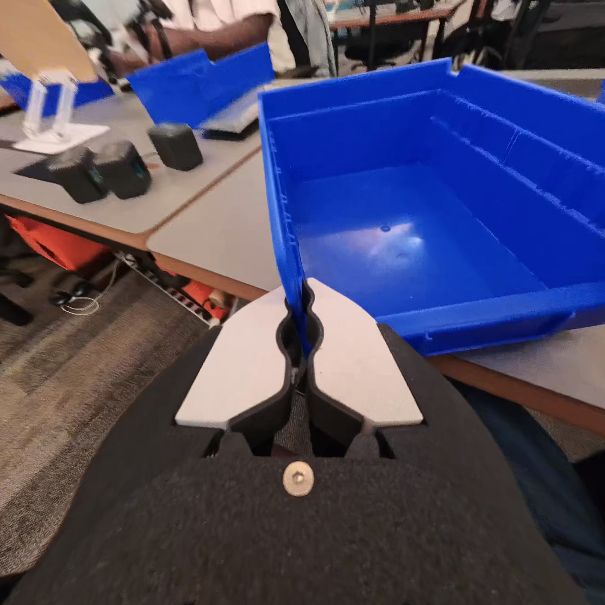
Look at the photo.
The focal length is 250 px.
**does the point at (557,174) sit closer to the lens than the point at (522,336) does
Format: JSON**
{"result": false}

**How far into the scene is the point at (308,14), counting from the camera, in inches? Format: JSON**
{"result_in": 38.4}

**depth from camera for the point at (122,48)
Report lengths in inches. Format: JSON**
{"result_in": 29.8}

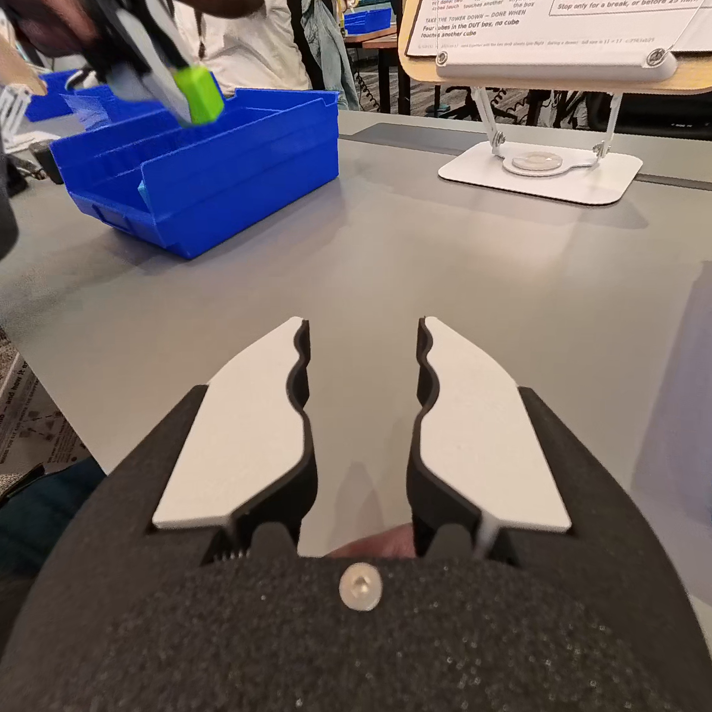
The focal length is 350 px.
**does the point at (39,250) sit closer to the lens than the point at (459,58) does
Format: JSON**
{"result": false}

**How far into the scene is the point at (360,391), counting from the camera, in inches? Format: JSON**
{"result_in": 9.3}

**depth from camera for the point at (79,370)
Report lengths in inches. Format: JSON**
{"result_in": 11.1}

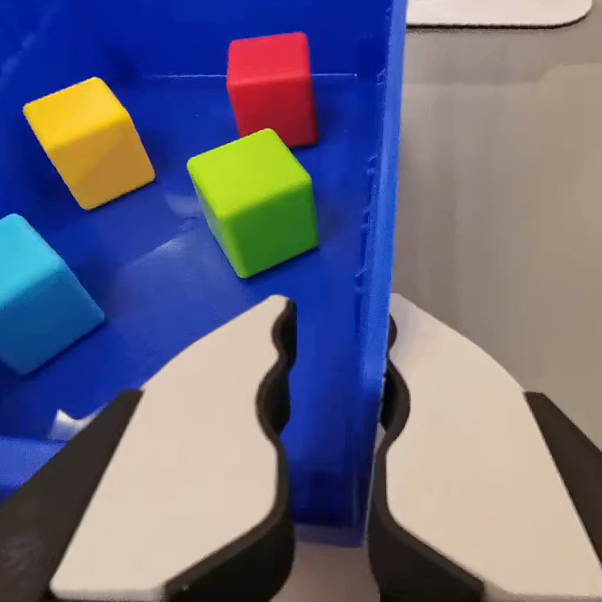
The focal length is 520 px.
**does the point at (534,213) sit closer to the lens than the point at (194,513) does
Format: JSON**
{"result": false}

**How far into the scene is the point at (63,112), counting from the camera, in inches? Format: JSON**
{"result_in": 10.4}

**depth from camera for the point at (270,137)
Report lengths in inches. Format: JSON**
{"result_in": 9.2}

